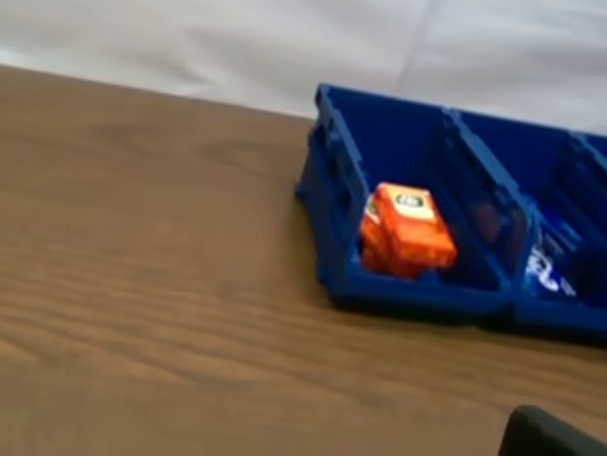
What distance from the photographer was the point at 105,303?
345mm

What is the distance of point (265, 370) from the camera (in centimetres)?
34.3

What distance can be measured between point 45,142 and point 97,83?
0.420 feet

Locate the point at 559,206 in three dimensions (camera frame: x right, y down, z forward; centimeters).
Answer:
(18.2, -1.6, 52.3)

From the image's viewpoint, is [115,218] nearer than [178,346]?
No

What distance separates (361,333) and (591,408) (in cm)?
12.9

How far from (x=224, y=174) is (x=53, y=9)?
214 millimetres

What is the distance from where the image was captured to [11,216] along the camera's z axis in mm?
380

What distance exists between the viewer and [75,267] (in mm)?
362

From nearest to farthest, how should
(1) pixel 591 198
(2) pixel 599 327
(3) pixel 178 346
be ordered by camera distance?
(3) pixel 178 346 < (2) pixel 599 327 < (1) pixel 591 198

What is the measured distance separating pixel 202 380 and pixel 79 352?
6.3 centimetres

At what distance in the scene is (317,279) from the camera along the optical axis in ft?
1.389

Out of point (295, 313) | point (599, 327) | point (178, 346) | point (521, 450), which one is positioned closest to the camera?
point (521, 450)

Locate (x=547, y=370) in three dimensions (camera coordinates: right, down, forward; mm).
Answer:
(138, 82, 418)

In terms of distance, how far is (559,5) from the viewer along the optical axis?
59.4 centimetres

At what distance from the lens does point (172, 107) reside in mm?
572

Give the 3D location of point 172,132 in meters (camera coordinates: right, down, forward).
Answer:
(-0.109, -0.080, 0.534)

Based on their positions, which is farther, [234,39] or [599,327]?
[234,39]

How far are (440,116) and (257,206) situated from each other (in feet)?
0.475

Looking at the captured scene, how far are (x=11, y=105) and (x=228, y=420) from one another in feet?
1.090

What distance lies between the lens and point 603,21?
2.001 ft

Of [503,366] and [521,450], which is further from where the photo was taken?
[503,366]

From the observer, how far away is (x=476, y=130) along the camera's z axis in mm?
524
